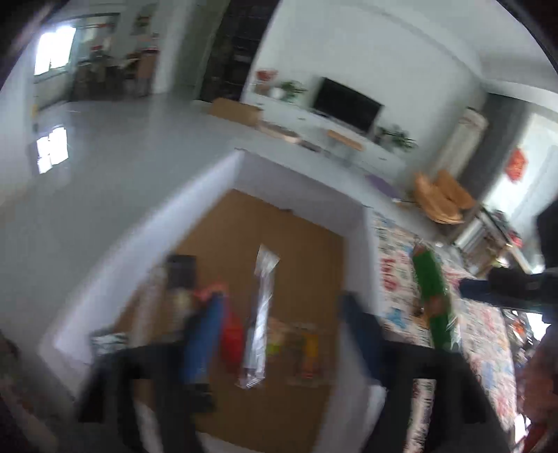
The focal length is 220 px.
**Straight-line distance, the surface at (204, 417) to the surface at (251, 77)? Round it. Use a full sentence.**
The distance of the surface at (204, 417) from the surface at (251, 77) is about 328 centimetres.

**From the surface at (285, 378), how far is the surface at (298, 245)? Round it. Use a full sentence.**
In the real scene, the surface at (285, 378) and the surface at (298, 245) are separated by 25 centimetres, point to point.

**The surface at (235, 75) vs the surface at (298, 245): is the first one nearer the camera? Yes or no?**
No

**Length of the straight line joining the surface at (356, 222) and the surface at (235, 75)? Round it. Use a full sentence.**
The surface at (235, 75) lies at a distance from the surface at (356, 222) of about 308 centimetres.

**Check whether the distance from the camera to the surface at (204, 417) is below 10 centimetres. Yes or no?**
No

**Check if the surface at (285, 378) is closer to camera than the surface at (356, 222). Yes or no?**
Yes

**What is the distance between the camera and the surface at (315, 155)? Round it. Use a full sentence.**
The z-distance from the camera to the surface at (315, 155) is 239 centimetres.

